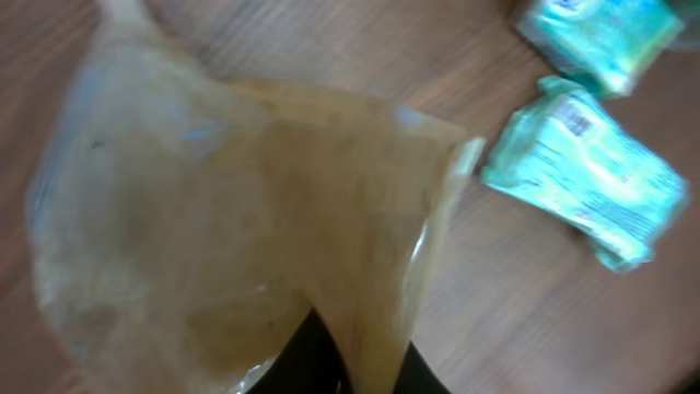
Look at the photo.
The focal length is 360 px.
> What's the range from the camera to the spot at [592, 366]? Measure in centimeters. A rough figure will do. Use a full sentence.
The spot at [592, 366] sits 30cm from the camera.
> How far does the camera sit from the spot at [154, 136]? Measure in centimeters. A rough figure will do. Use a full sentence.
The z-distance from the camera to the spot at [154, 136] is 18cm.
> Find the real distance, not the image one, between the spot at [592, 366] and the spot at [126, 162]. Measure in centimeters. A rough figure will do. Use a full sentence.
Taking depth into account, the spot at [592, 366] and the spot at [126, 162] are 37cm apart.
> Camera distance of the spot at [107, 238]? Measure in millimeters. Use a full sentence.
The spot at [107, 238] sits 189mm from the camera.
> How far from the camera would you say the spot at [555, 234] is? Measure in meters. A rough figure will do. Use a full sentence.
From where the picture was taken, the spot at [555, 234] is about 0.25m away.
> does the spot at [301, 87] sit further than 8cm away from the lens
Yes
